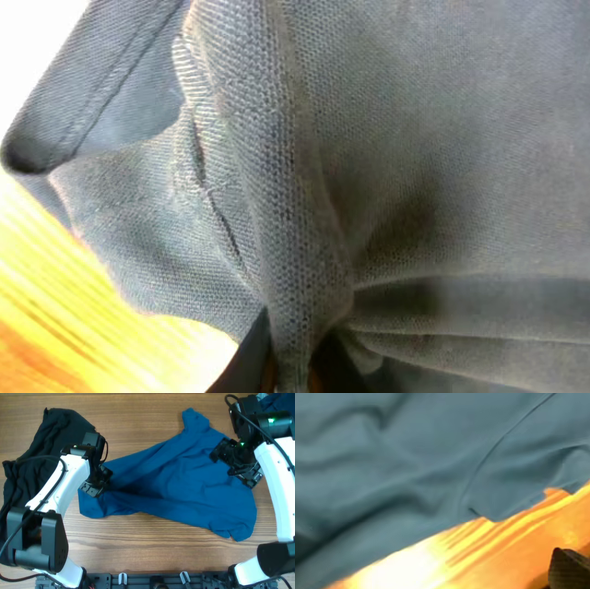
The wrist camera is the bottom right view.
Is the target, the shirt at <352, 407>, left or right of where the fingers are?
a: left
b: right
a
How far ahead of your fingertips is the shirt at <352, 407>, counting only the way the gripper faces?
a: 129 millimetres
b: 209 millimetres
b
